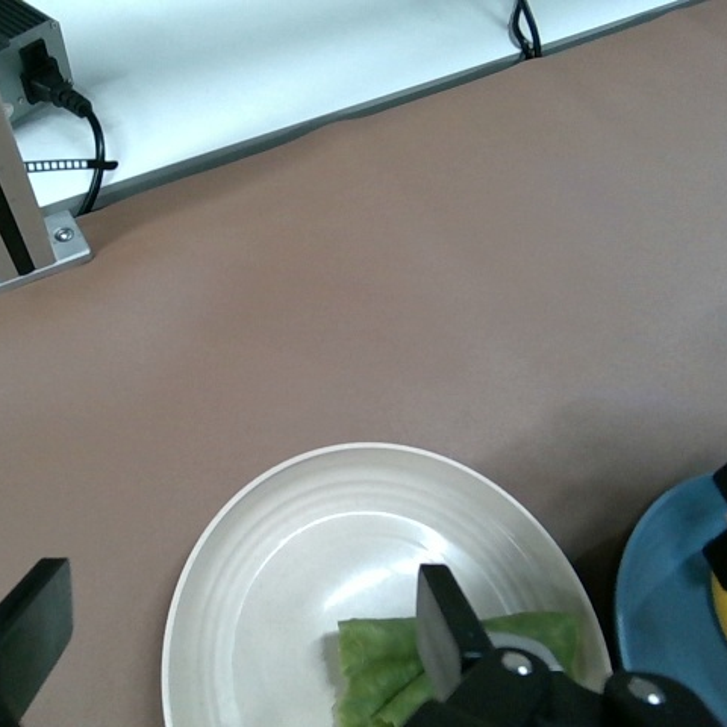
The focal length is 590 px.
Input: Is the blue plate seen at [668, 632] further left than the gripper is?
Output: no
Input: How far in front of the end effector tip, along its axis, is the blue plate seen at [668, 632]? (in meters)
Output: 0.120 meters
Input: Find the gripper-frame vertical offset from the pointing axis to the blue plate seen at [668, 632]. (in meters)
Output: 0.080 meters down
